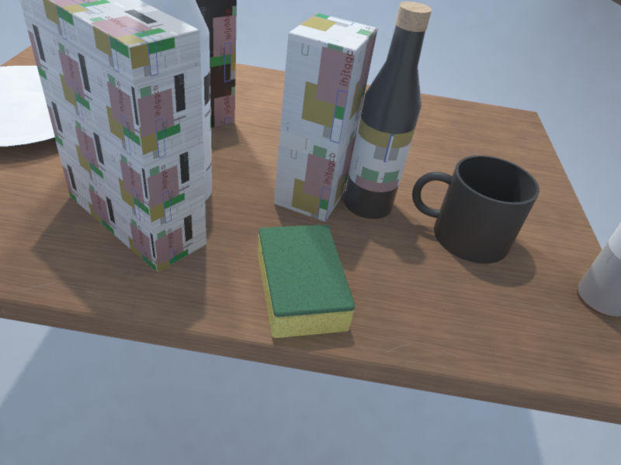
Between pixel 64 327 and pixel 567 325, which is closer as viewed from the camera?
pixel 64 327

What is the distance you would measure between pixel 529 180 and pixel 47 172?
547mm

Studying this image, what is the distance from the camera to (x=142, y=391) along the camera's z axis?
1.124 meters

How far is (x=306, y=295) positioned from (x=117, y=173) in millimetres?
200

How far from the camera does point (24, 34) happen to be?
8.062 feet

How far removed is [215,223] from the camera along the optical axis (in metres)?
0.552

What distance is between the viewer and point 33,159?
0.602 m

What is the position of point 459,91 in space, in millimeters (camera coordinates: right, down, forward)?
(757, -722, 2547)

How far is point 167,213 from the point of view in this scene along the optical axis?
455 mm

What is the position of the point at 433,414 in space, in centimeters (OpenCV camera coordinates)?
(28.7, 42.4, 116.5)

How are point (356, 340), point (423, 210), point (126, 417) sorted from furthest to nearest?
point (126, 417) → point (423, 210) → point (356, 340)

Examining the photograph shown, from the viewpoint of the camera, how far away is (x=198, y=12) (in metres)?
0.457

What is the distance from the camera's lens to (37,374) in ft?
3.693

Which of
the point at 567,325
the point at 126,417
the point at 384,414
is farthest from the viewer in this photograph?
the point at 384,414

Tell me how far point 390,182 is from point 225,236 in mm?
192

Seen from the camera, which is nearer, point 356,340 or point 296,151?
point 356,340

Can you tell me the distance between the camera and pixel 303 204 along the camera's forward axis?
0.573 metres

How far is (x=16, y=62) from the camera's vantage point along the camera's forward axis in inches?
30.78

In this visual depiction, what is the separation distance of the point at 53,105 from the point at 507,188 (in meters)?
0.484

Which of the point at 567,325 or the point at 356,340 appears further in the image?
the point at 567,325

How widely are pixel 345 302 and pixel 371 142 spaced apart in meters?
0.183

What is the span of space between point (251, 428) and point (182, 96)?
34.42 inches

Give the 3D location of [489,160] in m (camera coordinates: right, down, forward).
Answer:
(0.202, -0.082, 0.565)
